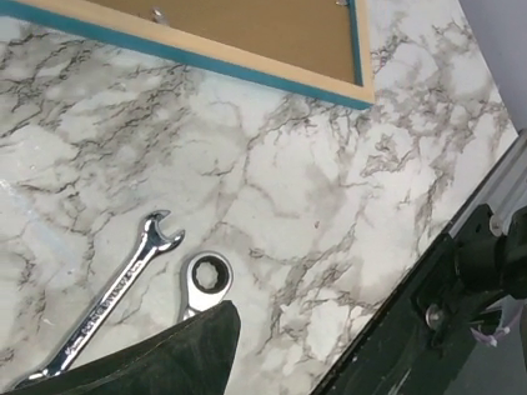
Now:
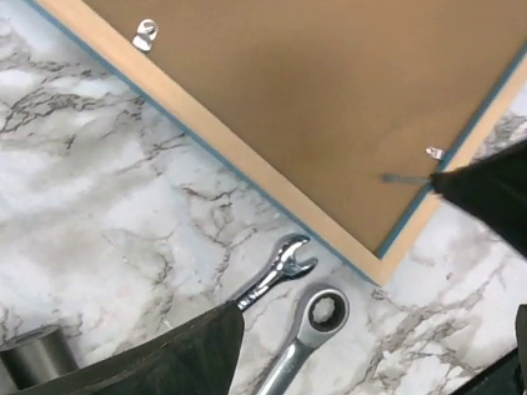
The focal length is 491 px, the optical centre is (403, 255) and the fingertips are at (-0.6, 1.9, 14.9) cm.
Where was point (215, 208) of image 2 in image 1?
[63, 199]
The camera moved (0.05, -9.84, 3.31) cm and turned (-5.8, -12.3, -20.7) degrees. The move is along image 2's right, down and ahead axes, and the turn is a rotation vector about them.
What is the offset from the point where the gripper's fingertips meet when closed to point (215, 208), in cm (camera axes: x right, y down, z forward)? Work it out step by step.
Match in image 1: (63, 199)
Lens distortion: small
Corrected for the turn = (63, 199) rotated by (5.8, 12.3, 20.7) degrees = (237, 67)
Disparity in y = 67 − 208 = -141 px
Pixels from centre = 67 − 255 = -188 px
Depth = (focal length × move down − pixels from centre × move ahead) / disparity = (491 × (-9.84) − (-188) × 3.31) / (-141) = (-4831.44 − (-622.28)) / (-141) = -4209.16 / (-141) = 29.9 cm
Right of the camera = (x − centre x) × depth / focal length = (215 − 403) × 29.9 / 491 = -11.4 cm
Down from the camera = (y − centre y) × depth / focal length = (208 − 255) × 29.9 / 491 = -2.9 cm
From the fingertips = (right, down, depth) − fingertips = (-11.4, -2.9, 29.9) − (-0.6, 1.9, 14.9) = (-10.8, -4.8, 15.0) cm
Between the fingers? no
